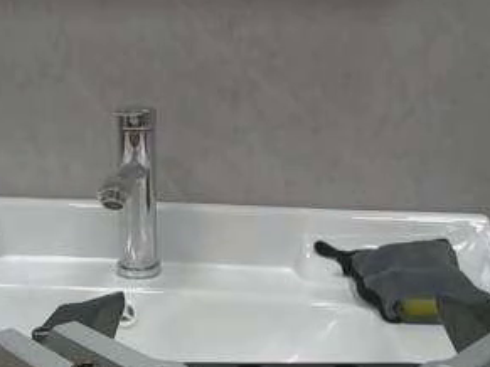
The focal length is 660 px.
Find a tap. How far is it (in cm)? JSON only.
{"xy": [128, 191], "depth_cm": 64.7}
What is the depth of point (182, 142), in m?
0.806
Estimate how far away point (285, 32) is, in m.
0.784
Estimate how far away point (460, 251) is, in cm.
74.3
